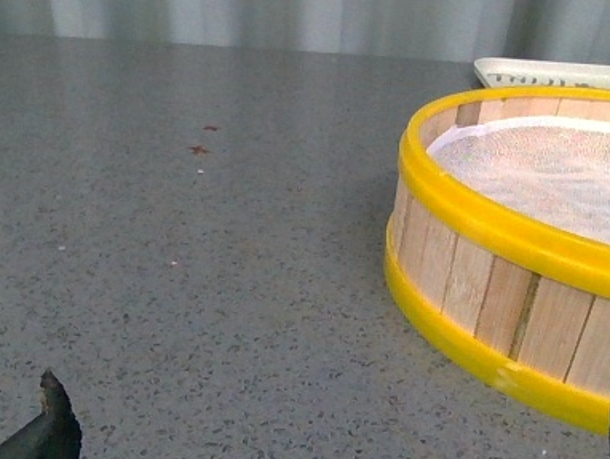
Operator: Looking at this photo, what's the depth of the point at (329, 107)?
A. 258.1 cm B. 154.6 cm C. 92.6 cm D. 55.5 cm
Robot: D.
Operator: What is the distance between the camera and the point at (2, 251)?
A. 30.5 cm B. 21.2 cm C. 43.8 cm D. 63.1 cm
Robot: A.
Operator: Quick one: depth of the point at (147, 403)?
A. 30.5 cm B. 42.7 cm C. 21.7 cm
Robot: C.
Operator: I'm trying to figure out how much farther back the point at (521, 178) is than the point at (380, 355). Any idea?
A. 10.2 cm B. 18.3 cm
Robot: A.
Operator: how far is the point at (329, 107) from the point at (521, 178) in real life
A. 51.5 cm B. 23.5 cm
Robot: B.
Operator: Camera-to-point at (425, 267) range?
A. 25.9 cm B. 52.5 cm
Robot: A.
Operator: What's the depth to the point at (332, 96)?
A. 30.4 cm B. 58.8 cm
Robot: B.
